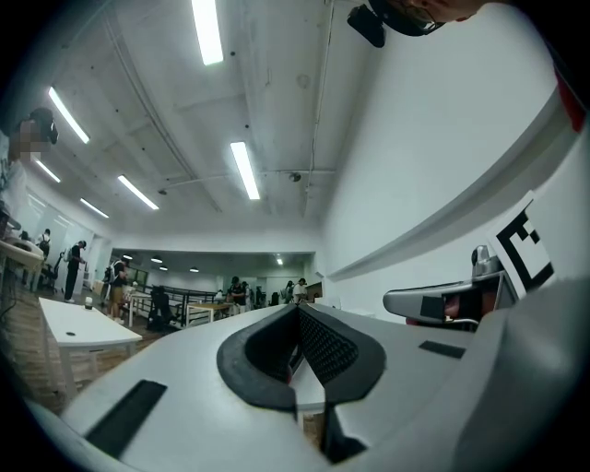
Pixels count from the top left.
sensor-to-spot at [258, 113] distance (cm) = 151
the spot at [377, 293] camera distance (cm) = 137
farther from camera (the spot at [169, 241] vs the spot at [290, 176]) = spot at [169, 241]
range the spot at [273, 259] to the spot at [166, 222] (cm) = 392
